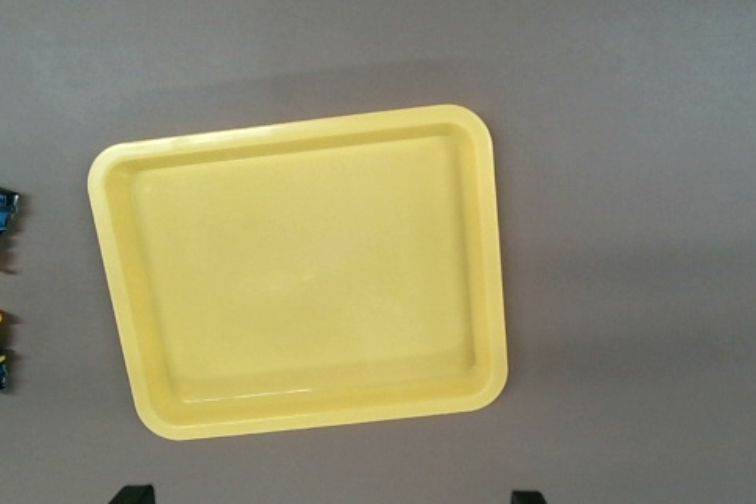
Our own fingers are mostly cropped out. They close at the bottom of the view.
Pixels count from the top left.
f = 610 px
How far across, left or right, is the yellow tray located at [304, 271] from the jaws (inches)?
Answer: It's 2.1 in to the left.
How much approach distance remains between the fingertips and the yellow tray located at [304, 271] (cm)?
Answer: Looks like 38.2 cm.
